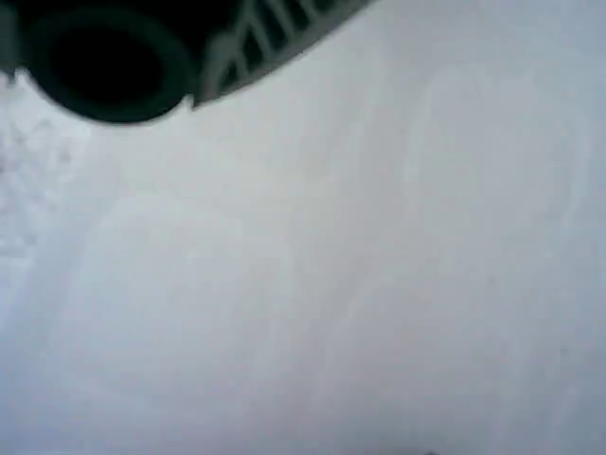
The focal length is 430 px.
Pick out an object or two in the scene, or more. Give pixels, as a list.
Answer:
- black sleeve (104, 62)

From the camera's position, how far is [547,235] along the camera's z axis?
244 millimetres

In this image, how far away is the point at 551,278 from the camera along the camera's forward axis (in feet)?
0.811
